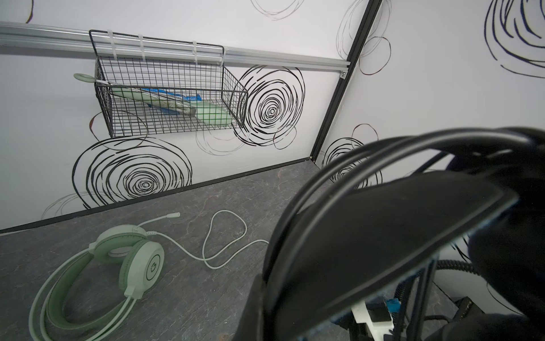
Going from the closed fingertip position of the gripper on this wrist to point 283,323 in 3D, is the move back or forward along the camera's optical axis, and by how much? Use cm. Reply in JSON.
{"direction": "back", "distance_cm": 3.5}

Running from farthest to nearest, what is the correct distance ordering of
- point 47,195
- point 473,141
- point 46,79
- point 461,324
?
1. point 47,195
2. point 46,79
3. point 461,324
4. point 473,141

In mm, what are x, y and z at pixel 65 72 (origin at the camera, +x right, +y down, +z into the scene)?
(-429, -198, 398)

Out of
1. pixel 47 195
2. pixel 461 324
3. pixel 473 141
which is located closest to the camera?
pixel 473 141

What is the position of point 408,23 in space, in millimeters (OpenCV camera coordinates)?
(428, -436, 590)

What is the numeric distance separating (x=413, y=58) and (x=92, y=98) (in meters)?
0.895

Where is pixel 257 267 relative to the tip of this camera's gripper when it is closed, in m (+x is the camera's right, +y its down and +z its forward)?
(-0.035, 0.196, 0.439)

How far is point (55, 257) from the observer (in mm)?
458

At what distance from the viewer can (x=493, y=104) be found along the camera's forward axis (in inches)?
18.65

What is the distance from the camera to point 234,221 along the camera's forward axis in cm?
62.5

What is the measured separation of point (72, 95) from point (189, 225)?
0.401 metres

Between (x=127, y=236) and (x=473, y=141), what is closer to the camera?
(x=473, y=141)

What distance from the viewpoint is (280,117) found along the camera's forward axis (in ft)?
2.515

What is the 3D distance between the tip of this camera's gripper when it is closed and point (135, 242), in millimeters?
477

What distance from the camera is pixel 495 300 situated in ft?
1.733

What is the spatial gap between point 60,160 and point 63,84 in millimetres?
190

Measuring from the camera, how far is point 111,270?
1.513 feet

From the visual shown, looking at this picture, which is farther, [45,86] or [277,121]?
[277,121]

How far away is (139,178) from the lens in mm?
619

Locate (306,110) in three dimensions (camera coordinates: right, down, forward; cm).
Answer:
(15.6, -25.1, 81.5)

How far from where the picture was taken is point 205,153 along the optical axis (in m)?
0.693

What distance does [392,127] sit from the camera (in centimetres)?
68.0

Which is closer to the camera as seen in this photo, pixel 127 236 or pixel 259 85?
pixel 127 236

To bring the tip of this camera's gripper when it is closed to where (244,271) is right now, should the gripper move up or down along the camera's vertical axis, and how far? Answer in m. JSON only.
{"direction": "down", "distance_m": 0.199}

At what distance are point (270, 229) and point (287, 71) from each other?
19.86 inches

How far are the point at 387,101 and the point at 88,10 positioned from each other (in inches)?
32.61

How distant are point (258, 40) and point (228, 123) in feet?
0.890
